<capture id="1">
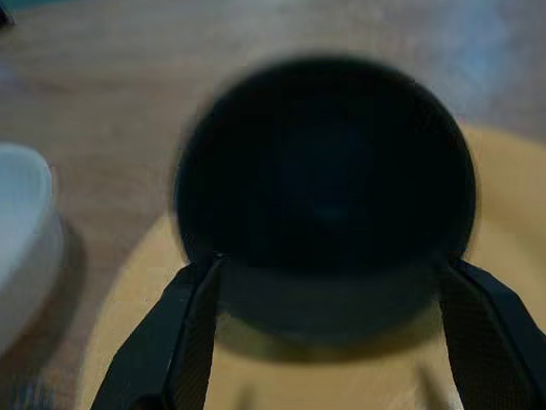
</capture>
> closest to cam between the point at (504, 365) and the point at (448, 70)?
The point at (504, 365).
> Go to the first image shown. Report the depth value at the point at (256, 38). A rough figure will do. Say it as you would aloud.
Three hundred thirty-five millimetres.
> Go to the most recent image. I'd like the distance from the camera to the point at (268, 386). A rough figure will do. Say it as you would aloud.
One hundred thirty-nine millimetres.
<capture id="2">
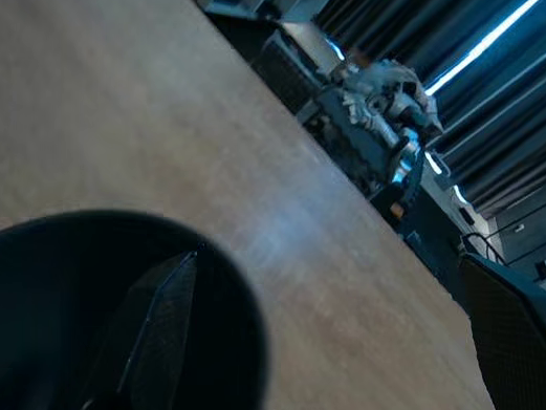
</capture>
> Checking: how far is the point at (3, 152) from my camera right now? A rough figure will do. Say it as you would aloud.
One hundred eighty-seven millimetres.
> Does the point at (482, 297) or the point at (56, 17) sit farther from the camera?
The point at (56, 17).
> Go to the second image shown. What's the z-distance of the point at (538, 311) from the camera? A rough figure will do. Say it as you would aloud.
Seventy-four millimetres.
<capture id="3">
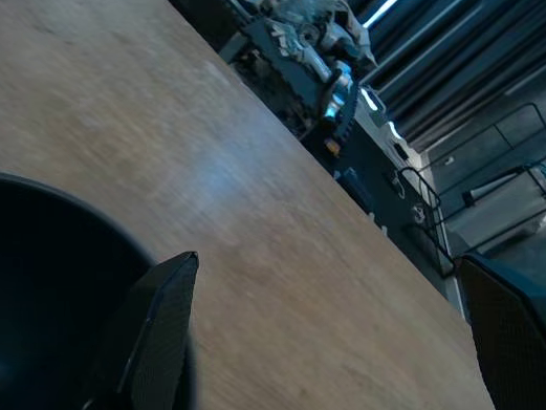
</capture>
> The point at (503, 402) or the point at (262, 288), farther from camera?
The point at (262, 288).
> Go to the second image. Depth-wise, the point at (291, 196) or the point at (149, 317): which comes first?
The point at (149, 317).
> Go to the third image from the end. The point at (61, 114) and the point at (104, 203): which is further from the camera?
The point at (61, 114).
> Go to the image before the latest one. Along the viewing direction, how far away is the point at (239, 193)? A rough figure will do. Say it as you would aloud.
Two hundred ninety-five millimetres.
